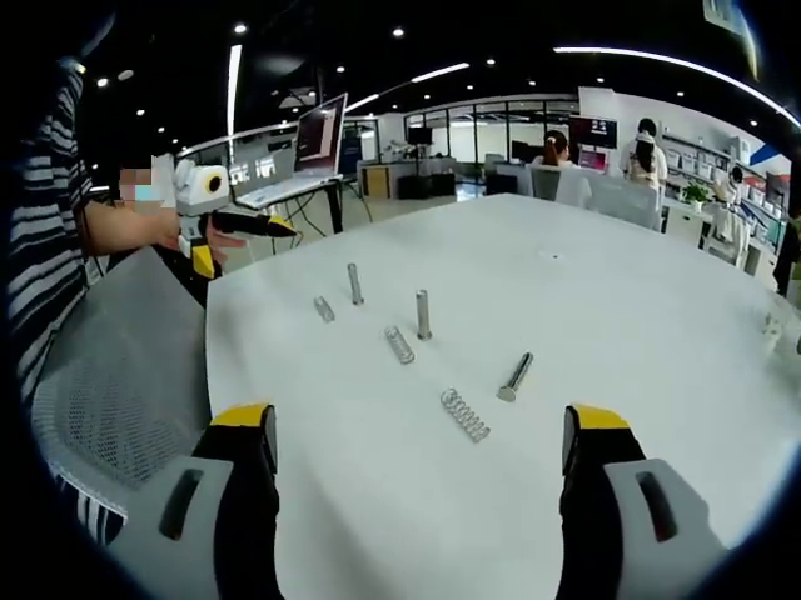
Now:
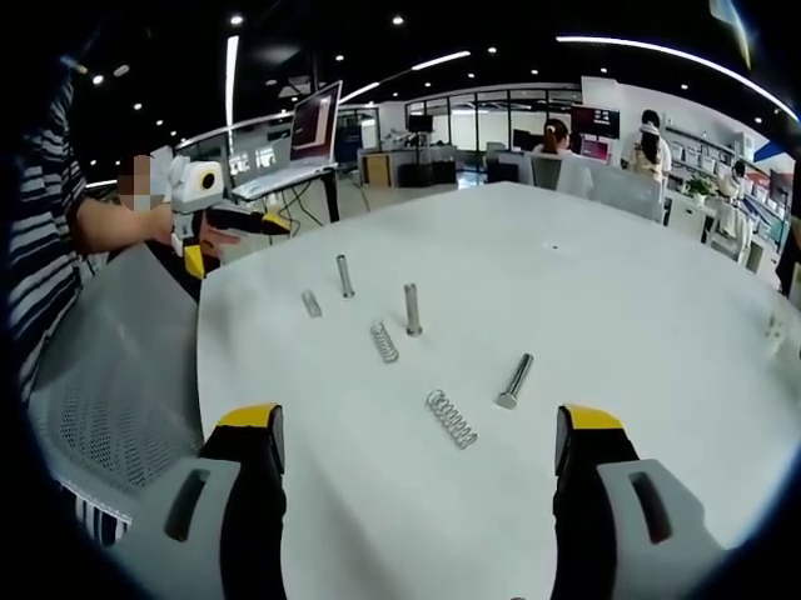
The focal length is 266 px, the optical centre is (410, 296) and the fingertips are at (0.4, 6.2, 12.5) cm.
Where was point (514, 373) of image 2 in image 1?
[515, 369]
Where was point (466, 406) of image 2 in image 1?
[475, 403]
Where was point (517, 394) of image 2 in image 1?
[517, 388]
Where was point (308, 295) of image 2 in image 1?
[321, 301]
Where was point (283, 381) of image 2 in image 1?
[297, 384]
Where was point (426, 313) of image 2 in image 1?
[435, 318]
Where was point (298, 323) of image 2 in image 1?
[310, 328]
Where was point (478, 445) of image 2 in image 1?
[489, 439]
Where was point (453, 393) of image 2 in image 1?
[463, 391]
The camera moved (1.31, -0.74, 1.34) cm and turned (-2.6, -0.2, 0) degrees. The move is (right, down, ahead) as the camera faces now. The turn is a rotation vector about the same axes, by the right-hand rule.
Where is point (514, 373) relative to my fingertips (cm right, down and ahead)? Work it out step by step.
In image 1: (515, 369)
Lens distortion: too large to triangulate
Estimated depth ≈ 22.2 cm
Right of the camera ≈ 9.5 cm
Down from the camera ≈ 7.0 cm
Offset = (right, down, depth) - fingertips = (9.5, 7.0, 22.2) - (0.4, 6.2, 12.5) = (9.1, 0.8, 9.7) cm
Between the fingers? no
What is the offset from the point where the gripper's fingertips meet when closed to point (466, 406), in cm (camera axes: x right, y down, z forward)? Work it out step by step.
In image 1: (475, 403)
Lens distortion: small
Corrected for the turn = (475, 403) rotated by (2.6, 0.2, 0) degrees = (475, 389)
Parallax in y = 389 - 406 = -17 px
Pixels from centre = 389 - 296 = 93 px
Depth = (focal length * move down - pixels from centre * move ahead) / parallax = (266 * (-0.74) - 93 * 1.34) / (-17) = (-196.84 - 124.62) / (-17) = -321.46 / (-17) = 18.9 cm
Right of the camera ≈ 4.3 cm
Down from the camera ≈ 8.5 cm
Offset = (right, down, depth) - fingertips = (4.3, 8.5, 18.9) - (0.4, 6.2, 12.5) = (3.9, 2.3, 6.4) cm
Between the fingers? no
